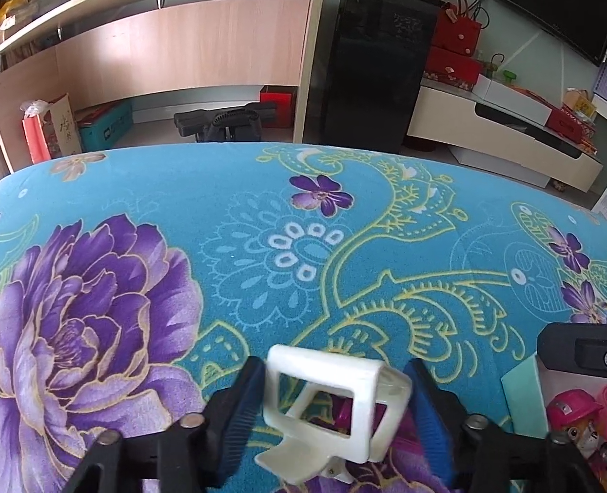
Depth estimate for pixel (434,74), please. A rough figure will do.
Around 108 cm
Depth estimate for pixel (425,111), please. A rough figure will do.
Around 105 cm
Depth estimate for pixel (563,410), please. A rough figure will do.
Around 8 cm
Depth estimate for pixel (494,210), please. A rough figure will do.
Around 23 cm
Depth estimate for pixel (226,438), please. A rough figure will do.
Around 7 cm
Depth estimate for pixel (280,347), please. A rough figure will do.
Around 11 cm
